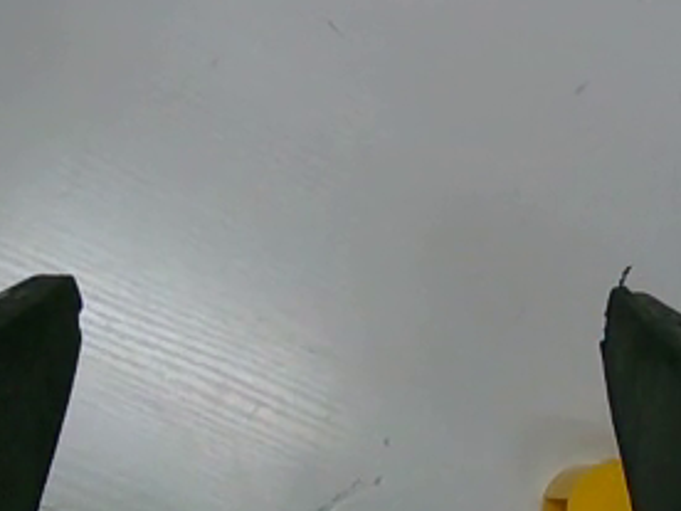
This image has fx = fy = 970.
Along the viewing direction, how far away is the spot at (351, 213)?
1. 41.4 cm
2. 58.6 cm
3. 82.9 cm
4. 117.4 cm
1

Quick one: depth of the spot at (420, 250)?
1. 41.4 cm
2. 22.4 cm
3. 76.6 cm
1

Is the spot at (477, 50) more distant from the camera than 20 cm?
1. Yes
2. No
1

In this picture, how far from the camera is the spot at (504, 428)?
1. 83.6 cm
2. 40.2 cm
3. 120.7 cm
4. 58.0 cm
2

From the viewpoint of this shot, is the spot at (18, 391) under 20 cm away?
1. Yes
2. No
1

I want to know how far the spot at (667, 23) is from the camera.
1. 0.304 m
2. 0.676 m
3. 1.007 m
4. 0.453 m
4

